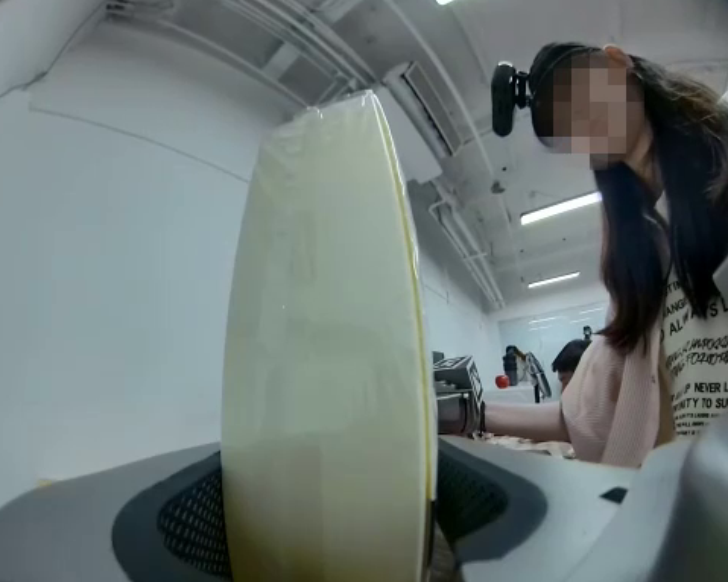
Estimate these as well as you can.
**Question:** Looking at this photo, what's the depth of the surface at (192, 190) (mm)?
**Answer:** 862 mm.

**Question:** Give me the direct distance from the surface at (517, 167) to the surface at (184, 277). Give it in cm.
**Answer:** They're about 377.7 cm apart.

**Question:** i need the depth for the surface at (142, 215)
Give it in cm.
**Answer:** That's 67.1 cm.

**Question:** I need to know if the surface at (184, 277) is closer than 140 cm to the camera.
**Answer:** Yes.

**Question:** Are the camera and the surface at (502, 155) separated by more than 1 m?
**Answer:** Yes.

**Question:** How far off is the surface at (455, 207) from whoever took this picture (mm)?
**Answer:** It's 2431 mm away.

